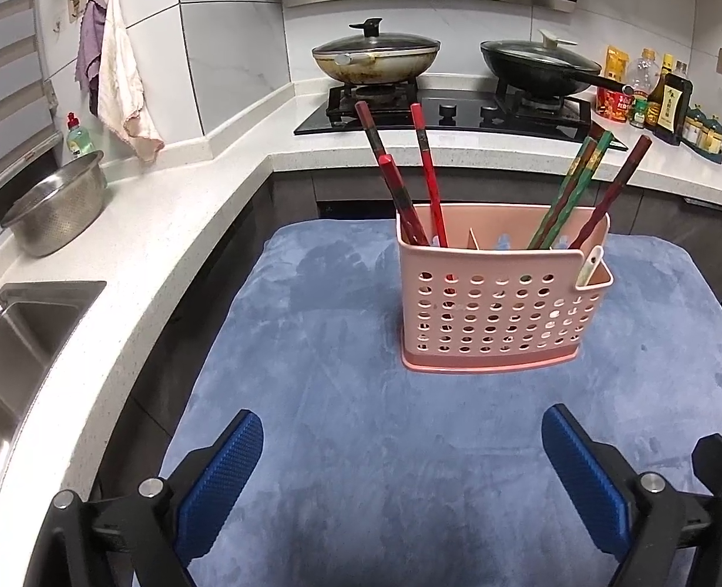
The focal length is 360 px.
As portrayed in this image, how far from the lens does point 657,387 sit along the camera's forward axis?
278 millimetres

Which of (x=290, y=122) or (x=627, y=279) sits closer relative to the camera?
(x=627, y=279)

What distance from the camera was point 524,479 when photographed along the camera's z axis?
0.815 feet

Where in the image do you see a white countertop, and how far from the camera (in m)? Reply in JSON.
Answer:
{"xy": [175, 241], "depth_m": 0.457}

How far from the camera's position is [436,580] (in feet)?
0.658

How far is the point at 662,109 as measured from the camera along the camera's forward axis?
67.9cm

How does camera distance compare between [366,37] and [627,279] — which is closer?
[627,279]

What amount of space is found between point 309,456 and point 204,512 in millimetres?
234

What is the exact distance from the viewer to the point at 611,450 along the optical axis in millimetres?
73

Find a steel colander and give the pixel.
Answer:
(58, 206)

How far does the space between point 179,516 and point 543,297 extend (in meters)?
0.277

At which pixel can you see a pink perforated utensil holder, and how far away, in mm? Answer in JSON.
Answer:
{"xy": [501, 300], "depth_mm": 265}

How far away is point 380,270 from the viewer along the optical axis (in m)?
0.455

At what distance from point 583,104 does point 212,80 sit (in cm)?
87.6

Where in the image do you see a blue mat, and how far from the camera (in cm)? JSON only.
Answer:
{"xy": [399, 483], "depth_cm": 26.5}

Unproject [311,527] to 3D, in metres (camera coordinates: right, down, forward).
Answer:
(-0.045, 0.185, 0.243)

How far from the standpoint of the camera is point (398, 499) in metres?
0.254

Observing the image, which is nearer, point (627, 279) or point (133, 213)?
point (627, 279)

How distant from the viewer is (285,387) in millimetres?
345

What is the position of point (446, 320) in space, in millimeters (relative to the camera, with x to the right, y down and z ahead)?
(70, 22, 290)

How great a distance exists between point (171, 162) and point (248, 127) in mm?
223
